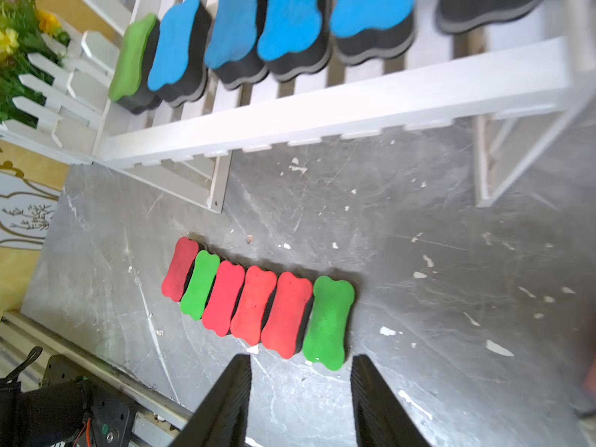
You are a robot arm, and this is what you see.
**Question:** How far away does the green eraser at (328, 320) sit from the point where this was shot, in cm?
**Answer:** ~22.3 cm.

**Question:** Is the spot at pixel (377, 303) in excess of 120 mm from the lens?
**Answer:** Yes.

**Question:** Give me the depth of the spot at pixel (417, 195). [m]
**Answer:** ~0.237 m.

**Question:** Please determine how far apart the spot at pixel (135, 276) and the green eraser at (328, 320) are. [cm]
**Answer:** ~29.6 cm.

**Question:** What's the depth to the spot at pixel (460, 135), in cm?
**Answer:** ~23.3 cm.

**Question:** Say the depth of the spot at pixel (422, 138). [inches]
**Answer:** ~9.7 in.

